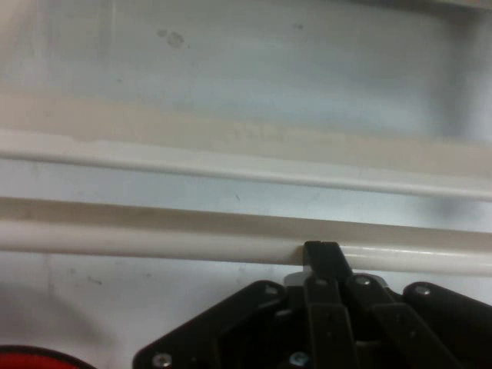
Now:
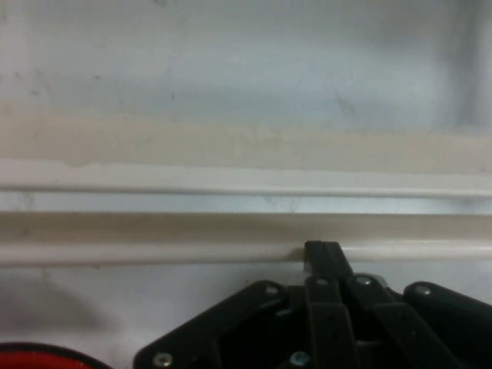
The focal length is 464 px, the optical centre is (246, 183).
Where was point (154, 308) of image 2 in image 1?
[150, 324]
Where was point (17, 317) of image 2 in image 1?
[19, 326]
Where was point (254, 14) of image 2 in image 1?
[257, 53]
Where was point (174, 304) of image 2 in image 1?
[168, 321]
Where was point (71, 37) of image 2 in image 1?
[87, 67]
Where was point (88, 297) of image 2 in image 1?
[88, 310]
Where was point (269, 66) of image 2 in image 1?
[270, 101]
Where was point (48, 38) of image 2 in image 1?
[67, 66]
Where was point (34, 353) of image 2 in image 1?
[35, 356]
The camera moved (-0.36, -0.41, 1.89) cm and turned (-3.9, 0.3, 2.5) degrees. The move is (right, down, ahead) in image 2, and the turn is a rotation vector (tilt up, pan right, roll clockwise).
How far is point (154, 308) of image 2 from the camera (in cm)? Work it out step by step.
In image 1: (150, 324)
Lens distortion: small
Without the rotation = (150, 324) rotated by (3.9, -0.3, -2.5) degrees = (155, 294)
Shift in y = 294 - 308 = -14 px
Pixels from centre = 294 - 183 = 111 px
Depth = (focal length * move down - pixels from centre * move ahead) / shift = (464 * (-0.41) - 111 * 1.89) / (-14) = (-190.24 - 209.79) / (-14) = -400.03 / (-14) = 28.6 cm
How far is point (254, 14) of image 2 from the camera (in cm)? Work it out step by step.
In image 1: (257, 53)
Lens distortion: small
Without the rotation = (257, 53) rotated by (3.9, -0.3, -2.5) degrees = (248, 18)
Shift in x = 248 - 254 = -6 px, too small to triangulate
Estimated depth ≈ 34.3 cm
